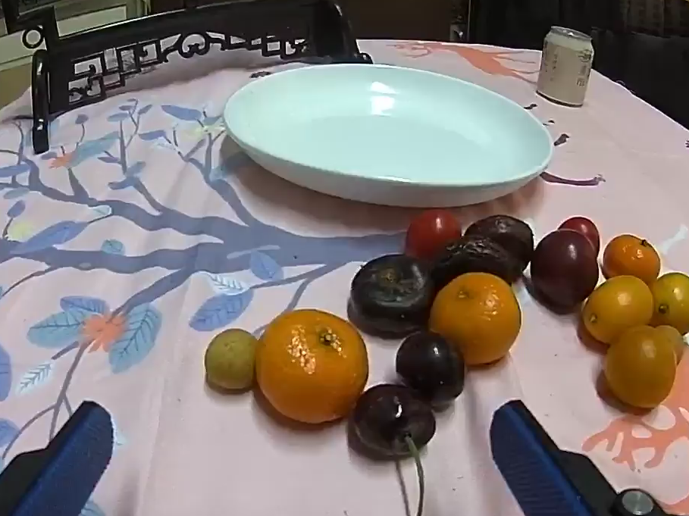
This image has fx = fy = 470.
Is the breadth of the big mandarin at (309, 352) smaller than 3in?
yes
Please estimate how far the white oval dish at (377, 133) lies from the big mandarin at (309, 352). Report lengths in inches.
About 10.1in, straight-line.
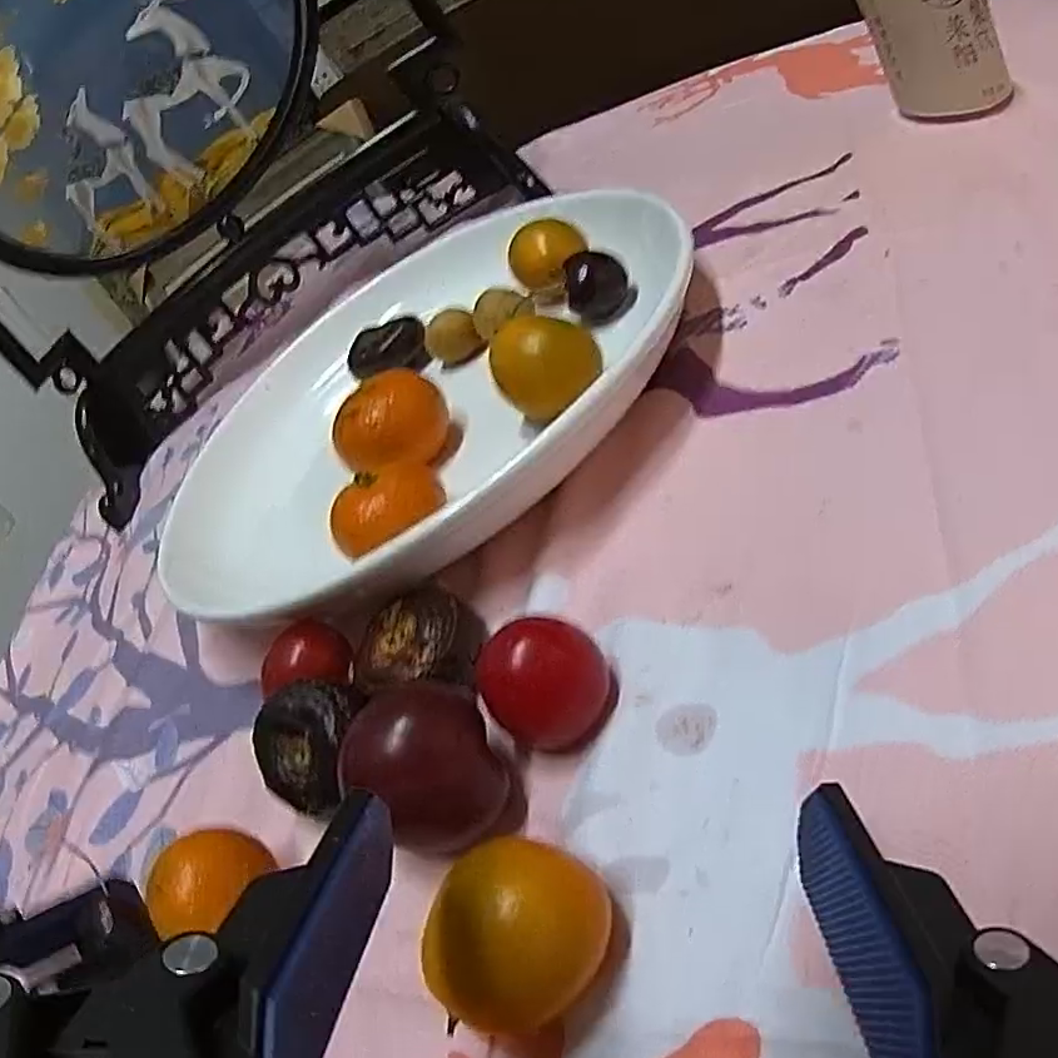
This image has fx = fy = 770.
Is the breadth of the red tomato at (545, 681) smaller than 0.5in?
no
Please estimate how far the red tomato at (545, 681) lies from the plate at (246, 546). Report lengths in inches.
About 8.1in, straight-line.
